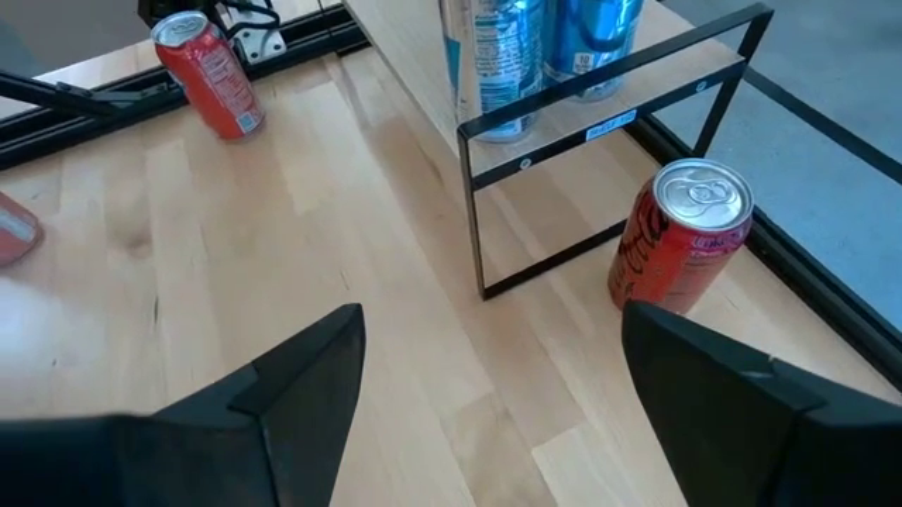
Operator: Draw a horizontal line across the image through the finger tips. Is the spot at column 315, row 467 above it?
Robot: No
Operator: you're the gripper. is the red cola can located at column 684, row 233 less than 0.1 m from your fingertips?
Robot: No
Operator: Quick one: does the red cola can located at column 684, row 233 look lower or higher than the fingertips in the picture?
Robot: Higher
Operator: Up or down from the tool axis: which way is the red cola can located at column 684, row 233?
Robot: Down
